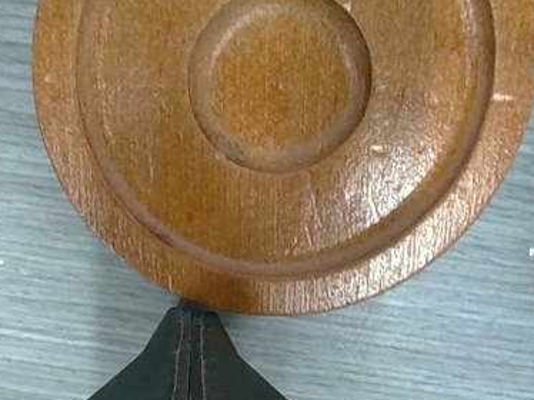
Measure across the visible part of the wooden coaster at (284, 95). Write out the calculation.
Physical size: about 10.8 cm
Edge pixels: (37, 110), (530, 110)
Apparent size = 530 - 37 = 493 px
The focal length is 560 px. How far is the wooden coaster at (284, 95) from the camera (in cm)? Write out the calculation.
Depth = focal length * physical size / apparent size = 560 * 10.8 / 493 = 12.3 cm
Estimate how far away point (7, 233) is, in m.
0.15
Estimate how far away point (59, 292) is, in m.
0.15
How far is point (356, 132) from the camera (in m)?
0.12
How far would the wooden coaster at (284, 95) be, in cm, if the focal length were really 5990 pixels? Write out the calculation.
Depth = focal length * physical size / apparent size = 5990 * 10.8 / 493 = 131.2 cm
